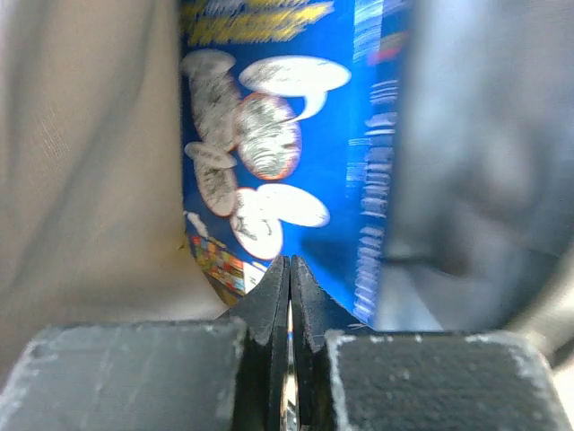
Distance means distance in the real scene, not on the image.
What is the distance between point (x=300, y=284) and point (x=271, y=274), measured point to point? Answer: About 0.015 m, straight-line.
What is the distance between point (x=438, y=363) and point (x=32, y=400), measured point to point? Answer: About 0.035 m, straight-line.
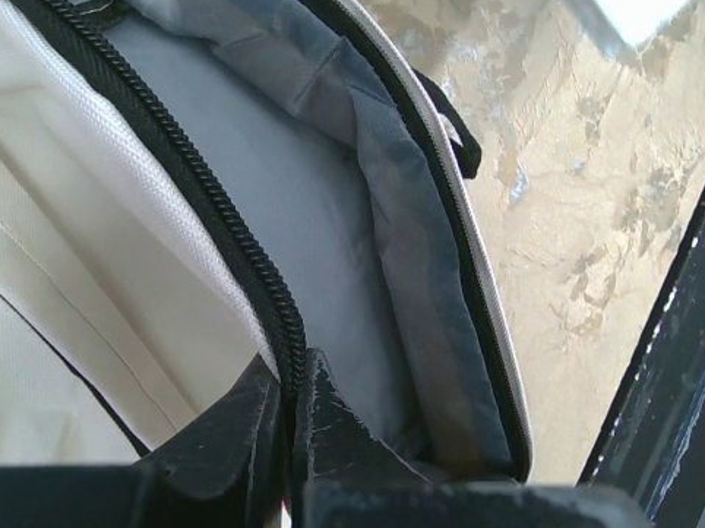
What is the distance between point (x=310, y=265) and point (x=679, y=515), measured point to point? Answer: About 0.331 m, straight-line.
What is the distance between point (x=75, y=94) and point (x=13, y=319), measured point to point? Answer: About 0.139 m, straight-line.
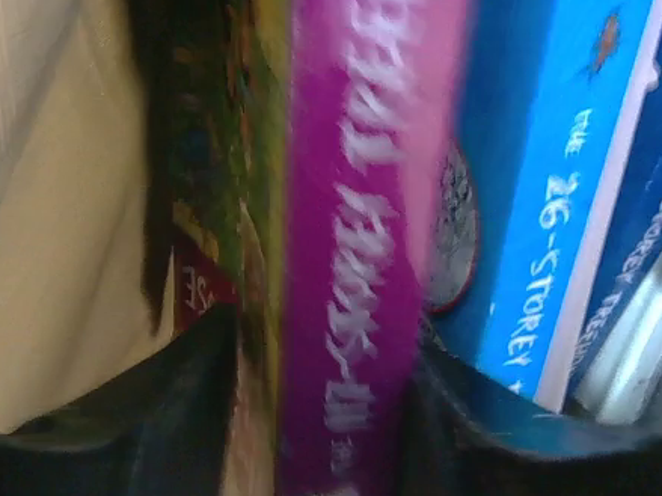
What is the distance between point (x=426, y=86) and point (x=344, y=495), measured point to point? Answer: About 0.076 m, straight-line.
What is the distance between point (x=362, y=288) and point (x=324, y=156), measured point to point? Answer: About 0.022 m, straight-line.
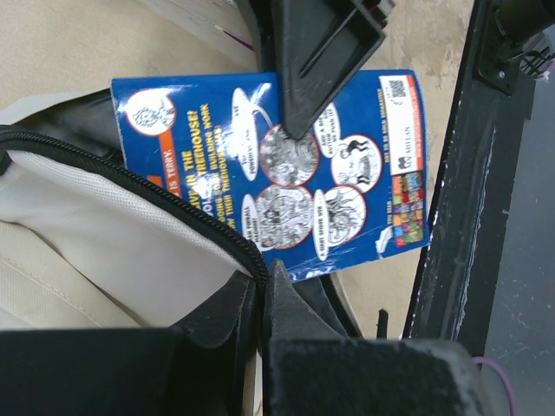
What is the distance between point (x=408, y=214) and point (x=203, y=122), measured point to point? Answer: About 0.153 m, straight-line.
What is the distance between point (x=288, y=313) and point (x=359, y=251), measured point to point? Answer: About 0.152 m, straight-line.
